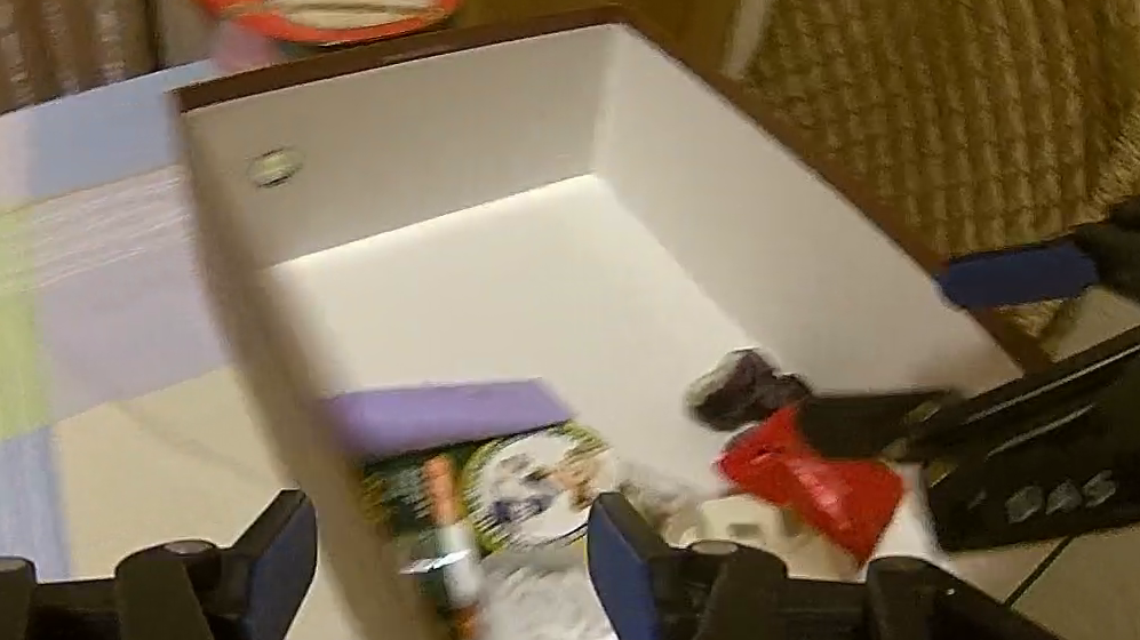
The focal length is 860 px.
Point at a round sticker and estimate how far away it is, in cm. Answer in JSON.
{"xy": [520, 489], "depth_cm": 33.9}
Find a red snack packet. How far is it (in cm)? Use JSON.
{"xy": [812, 484], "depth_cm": 30.0}
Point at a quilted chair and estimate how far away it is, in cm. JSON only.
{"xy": [966, 32], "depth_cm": 59.3}
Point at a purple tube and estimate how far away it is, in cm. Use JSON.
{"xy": [440, 415], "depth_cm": 35.4}
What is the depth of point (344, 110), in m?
0.40
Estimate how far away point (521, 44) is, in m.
0.42
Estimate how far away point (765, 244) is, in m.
0.39
